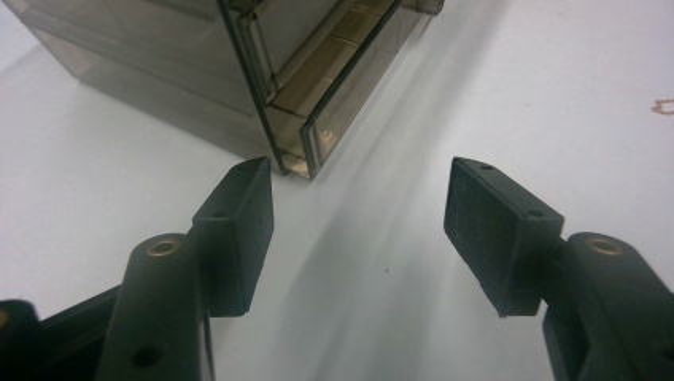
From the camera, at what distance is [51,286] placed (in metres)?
0.125

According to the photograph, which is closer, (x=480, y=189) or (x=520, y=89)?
(x=480, y=189)

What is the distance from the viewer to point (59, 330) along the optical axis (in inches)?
2.37

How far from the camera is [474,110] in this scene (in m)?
0.153

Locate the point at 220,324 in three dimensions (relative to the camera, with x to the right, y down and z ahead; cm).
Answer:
(-3.9, 4.5, 11.4)

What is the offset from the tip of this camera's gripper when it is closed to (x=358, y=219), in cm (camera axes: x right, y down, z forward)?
(-0.2, 0.9, 1.9)

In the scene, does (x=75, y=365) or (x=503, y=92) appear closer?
(x=75, y=365)

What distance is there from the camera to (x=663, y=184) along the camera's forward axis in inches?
5.09

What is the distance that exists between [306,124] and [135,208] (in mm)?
80

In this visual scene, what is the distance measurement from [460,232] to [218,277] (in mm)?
62

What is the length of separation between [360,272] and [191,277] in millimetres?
69

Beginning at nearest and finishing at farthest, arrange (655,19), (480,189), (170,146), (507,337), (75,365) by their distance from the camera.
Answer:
(75,365), (480,189), (507,337), (170,146), (655,19)

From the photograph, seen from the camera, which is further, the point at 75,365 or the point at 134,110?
the point at 134,110

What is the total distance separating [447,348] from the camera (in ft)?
0.350

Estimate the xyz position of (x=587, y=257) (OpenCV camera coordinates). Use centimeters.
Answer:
(4.7, 1.3, 6.4)

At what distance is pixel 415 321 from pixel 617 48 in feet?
0.549

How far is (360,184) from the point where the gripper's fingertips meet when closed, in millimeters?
27

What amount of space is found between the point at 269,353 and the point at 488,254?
7.4 cm

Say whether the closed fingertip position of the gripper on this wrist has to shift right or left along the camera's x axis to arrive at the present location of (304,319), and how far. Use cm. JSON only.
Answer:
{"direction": "left", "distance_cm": 2.1}

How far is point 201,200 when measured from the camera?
0.139m

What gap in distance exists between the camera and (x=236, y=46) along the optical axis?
8.6cm

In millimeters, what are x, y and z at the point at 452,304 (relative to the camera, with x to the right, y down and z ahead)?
(38, 37, 113)

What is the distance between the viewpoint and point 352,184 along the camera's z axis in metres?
0.138

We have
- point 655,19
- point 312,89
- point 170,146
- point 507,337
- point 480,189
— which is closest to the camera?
point 480,189

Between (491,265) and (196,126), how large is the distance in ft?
0.403

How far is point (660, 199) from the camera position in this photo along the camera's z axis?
12.6cm

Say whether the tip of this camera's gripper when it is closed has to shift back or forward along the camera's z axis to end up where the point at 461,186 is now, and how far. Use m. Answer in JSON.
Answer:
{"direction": "back", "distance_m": 0.020}
